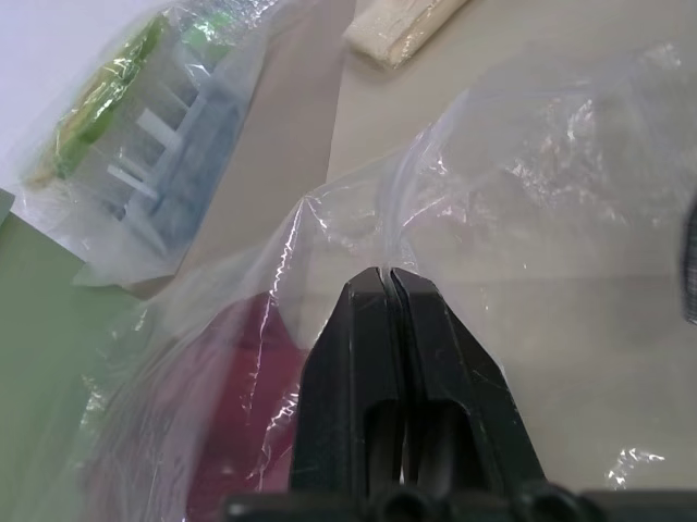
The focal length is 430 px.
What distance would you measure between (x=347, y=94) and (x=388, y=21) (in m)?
0.07

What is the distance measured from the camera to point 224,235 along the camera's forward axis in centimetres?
30.3

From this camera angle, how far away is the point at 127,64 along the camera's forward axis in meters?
0.36

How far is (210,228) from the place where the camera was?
317 mm

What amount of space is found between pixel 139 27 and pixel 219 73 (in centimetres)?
8.1

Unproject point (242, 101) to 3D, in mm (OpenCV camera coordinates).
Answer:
(-98, -153, 402)

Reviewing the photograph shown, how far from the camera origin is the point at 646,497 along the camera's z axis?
49mm

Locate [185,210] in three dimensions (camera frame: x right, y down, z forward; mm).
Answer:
(-129, -43, 342)

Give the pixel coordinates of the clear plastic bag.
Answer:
(523, 174)

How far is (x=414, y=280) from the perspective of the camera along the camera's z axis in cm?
8.5

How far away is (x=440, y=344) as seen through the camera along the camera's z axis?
66 mm

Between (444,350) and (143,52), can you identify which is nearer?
(444,350)

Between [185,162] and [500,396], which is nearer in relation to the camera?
[500,396]

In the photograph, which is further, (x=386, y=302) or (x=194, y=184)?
(x=194, y=184)

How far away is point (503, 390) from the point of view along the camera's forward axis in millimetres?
63

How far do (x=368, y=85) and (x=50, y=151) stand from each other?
0.804 ft

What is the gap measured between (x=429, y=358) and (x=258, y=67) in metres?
0.42

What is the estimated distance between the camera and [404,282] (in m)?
0.08
